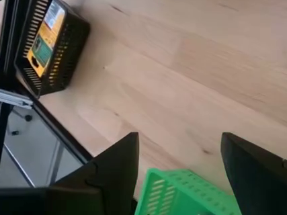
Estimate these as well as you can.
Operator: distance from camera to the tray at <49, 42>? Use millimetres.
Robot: Roughly 363 millimetres.
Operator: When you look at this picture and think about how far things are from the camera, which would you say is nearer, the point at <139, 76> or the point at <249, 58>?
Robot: The point at <249, 58> is nearer.
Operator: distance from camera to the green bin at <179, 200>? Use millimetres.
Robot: It's 263 millimetres away.
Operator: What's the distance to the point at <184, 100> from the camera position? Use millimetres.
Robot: 254 millimetres from the camera.
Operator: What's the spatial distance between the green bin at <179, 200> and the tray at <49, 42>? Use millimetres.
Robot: 308 millimetres or so.
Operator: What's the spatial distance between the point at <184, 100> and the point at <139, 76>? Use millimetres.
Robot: It comes to 77 millimetres.
